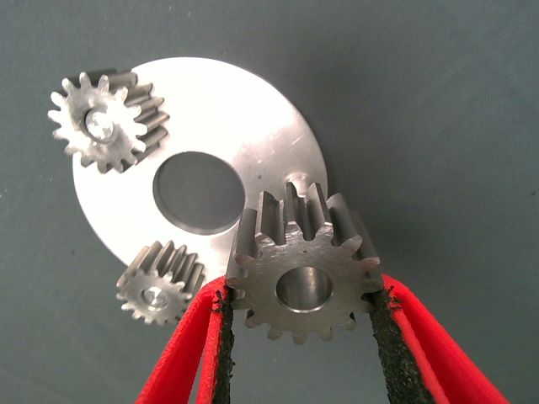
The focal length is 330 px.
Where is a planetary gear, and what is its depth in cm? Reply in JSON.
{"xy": [298, 240], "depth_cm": 7.8}
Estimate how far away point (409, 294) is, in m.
0.079
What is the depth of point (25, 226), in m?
0.200
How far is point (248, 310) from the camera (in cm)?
9.2
